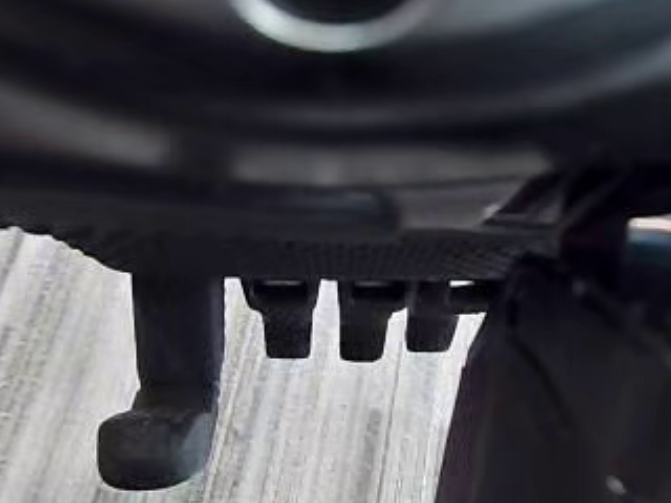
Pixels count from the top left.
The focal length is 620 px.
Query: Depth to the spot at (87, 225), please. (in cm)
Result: Around 6.9 cm.
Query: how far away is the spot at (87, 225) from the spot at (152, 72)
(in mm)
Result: Around 25 mm.
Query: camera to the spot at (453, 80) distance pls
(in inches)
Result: Around 2.0 in.
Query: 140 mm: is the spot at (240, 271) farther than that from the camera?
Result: No.
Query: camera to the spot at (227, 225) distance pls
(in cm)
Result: Around 6.3 cm.
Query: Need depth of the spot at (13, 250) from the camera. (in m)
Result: Around 0.618 m.
